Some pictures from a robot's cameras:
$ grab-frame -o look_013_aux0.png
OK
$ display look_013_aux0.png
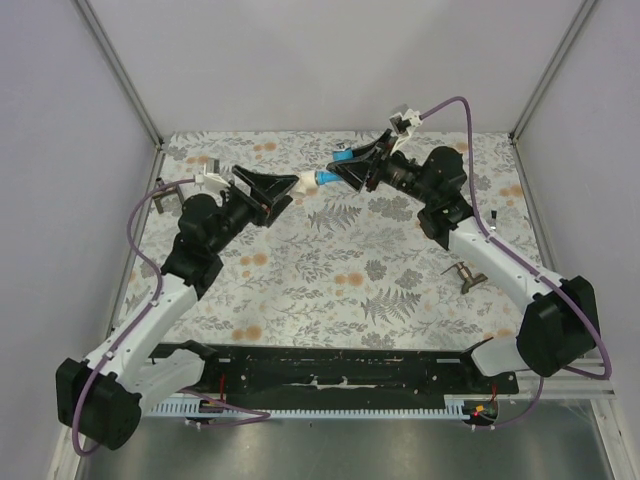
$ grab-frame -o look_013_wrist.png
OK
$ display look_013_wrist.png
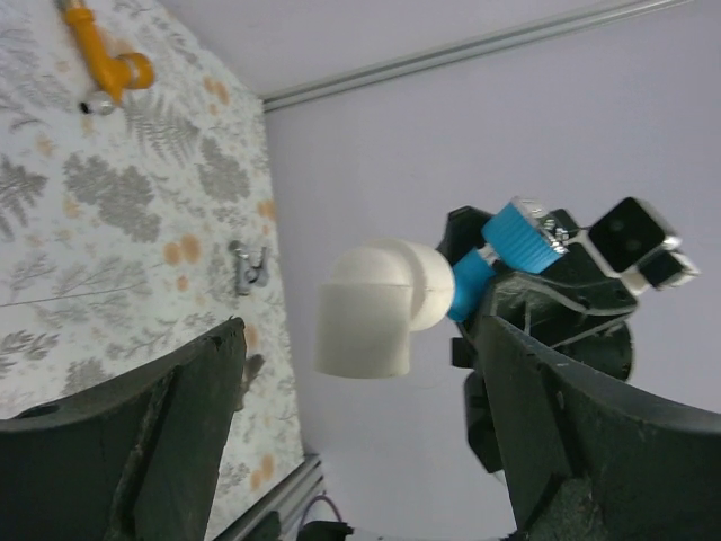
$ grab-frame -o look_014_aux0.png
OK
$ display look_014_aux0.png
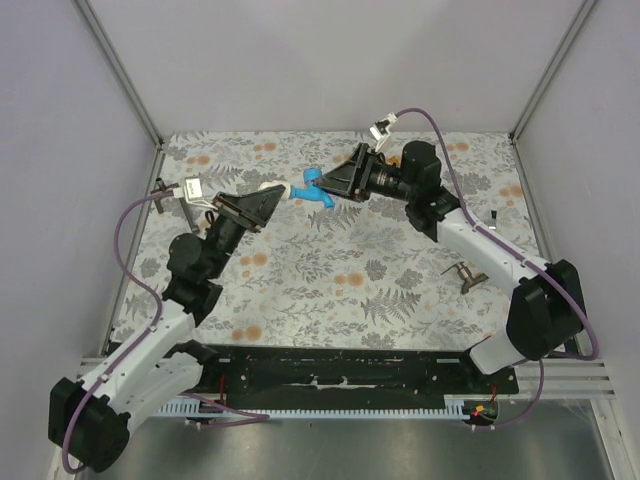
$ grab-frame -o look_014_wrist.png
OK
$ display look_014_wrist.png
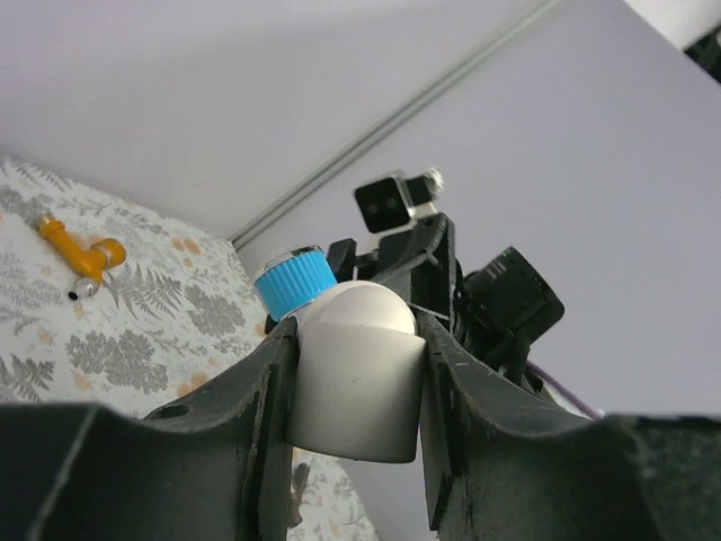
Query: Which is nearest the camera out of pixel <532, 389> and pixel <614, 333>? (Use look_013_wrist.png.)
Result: Pixel <532, 389>
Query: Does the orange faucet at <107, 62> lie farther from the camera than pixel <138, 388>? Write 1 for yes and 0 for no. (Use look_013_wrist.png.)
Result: 1
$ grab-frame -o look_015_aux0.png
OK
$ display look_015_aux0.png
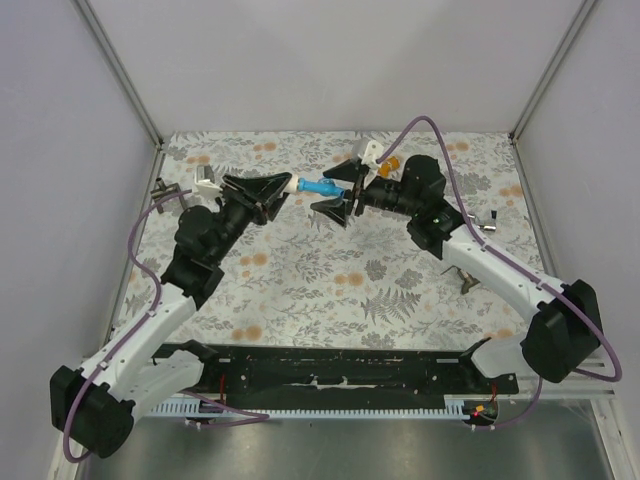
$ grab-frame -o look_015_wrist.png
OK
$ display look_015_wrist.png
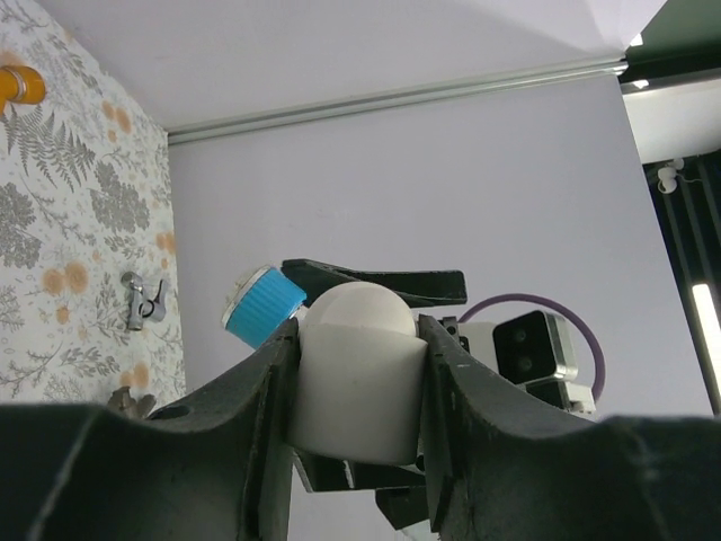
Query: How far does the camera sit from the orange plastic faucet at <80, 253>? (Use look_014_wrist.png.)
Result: 21.0 inches
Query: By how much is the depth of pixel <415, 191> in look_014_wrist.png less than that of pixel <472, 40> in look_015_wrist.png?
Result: 16.8 inches
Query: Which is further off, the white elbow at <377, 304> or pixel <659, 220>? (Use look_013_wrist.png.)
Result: Pixel <659, 220>
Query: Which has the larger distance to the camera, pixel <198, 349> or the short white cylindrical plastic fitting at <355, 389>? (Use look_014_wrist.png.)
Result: Pixel <198, 349>
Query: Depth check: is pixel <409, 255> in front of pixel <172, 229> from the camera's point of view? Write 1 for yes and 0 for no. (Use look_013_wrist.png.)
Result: 1
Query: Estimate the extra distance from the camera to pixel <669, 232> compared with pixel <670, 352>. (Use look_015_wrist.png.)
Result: 56.5 inches
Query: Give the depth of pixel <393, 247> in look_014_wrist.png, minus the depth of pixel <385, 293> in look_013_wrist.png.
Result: 7.2 inches
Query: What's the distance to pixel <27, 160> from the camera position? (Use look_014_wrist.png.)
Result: 23.0 inches
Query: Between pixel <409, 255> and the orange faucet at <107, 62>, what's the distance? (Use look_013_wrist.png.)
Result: 18.4 inches
